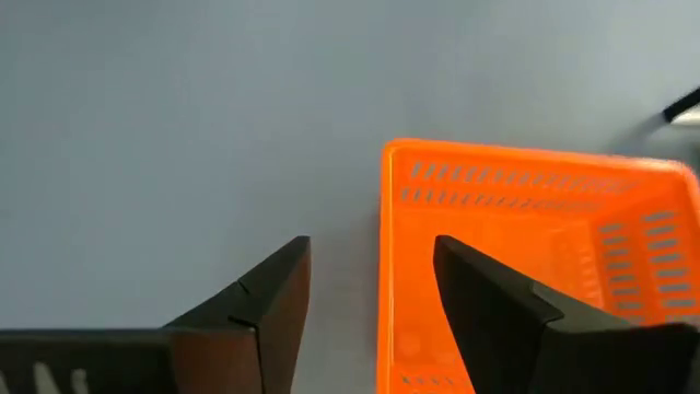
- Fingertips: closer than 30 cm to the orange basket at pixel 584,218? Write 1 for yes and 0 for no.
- 1
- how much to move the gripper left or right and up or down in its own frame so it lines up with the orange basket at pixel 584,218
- 13.5 cm to the right, then 3.2 cm down
